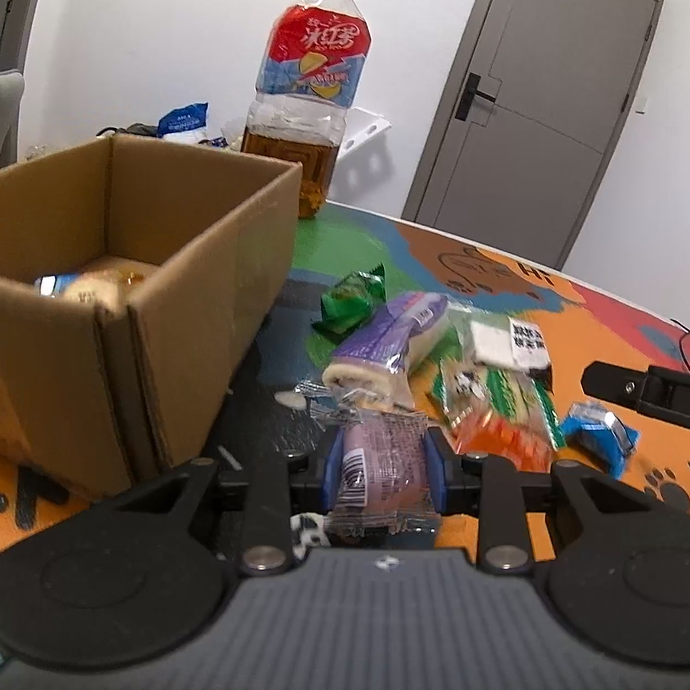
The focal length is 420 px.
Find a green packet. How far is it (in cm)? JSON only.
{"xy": [354, 299], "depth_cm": 26.3}
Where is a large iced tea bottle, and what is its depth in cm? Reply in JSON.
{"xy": [313, 60], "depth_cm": 34.4}
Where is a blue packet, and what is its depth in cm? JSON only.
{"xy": [591, 427], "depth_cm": 23.3}
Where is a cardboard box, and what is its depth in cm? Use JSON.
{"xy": [97, 397], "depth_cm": 8.4}
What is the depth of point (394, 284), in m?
0.375
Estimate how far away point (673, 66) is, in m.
1.159
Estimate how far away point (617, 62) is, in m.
1.400
